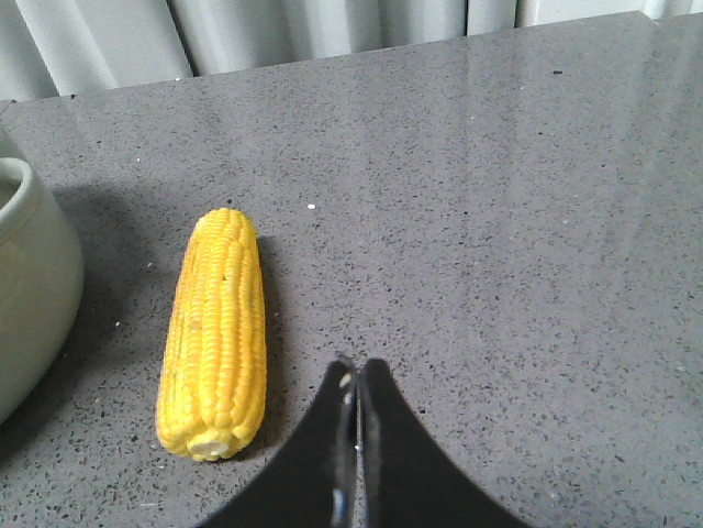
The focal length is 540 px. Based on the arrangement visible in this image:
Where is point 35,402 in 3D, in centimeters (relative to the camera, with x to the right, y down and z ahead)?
(-18.0, 8.4, 30.6)

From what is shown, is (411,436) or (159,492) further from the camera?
(159,492)

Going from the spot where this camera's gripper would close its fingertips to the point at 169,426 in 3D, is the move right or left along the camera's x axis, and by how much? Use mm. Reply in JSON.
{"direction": "left", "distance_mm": 83}

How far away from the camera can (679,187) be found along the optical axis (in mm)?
369

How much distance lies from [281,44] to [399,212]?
12.60 inches

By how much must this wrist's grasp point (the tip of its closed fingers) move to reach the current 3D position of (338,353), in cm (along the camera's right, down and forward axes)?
(-1.0, 2.5, 18.7)

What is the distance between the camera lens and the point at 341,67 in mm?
567

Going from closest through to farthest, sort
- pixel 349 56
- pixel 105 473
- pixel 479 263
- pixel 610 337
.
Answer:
pixel 105 473
pixel 610 337
pixel 479 263
pixel 349 56

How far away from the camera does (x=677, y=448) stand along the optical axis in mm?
244

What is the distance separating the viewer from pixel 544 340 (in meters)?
0.294

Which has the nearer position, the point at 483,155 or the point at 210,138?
the point at 483,155

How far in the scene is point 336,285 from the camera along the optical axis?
0.342 meters

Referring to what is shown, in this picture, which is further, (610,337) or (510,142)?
(510,142)

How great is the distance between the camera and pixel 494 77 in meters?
0.512

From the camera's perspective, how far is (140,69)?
58.0cm

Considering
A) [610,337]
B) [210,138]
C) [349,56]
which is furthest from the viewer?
[349,56]

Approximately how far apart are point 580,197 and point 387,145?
158mm

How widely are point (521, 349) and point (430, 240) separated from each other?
100 mm

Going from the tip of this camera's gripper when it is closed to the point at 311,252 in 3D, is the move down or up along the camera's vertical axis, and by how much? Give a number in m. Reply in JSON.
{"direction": "up", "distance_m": 0.032}

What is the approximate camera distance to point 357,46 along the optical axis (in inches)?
23.44

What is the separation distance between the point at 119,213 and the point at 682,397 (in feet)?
1.294

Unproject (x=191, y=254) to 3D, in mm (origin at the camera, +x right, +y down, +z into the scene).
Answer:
(-96, 1, 315)

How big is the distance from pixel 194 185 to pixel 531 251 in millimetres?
269

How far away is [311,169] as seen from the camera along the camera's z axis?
438 millimetres

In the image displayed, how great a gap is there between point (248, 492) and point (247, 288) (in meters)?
0.231

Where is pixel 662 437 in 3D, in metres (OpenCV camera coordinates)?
(0.141, 0.085, 0.248)

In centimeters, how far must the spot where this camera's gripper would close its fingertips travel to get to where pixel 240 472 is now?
17.1
